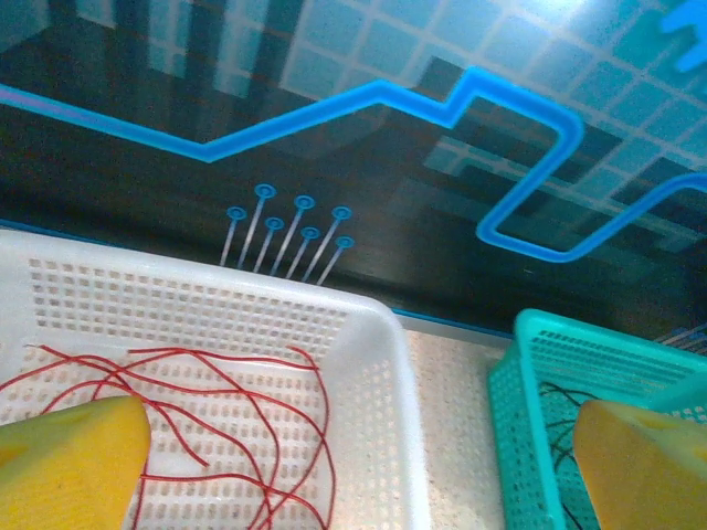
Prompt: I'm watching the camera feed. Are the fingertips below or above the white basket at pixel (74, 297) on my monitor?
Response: below

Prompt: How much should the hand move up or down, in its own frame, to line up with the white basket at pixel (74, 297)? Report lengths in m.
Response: down: 0.103 meters

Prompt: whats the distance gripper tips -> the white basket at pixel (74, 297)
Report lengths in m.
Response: 0.328 meters

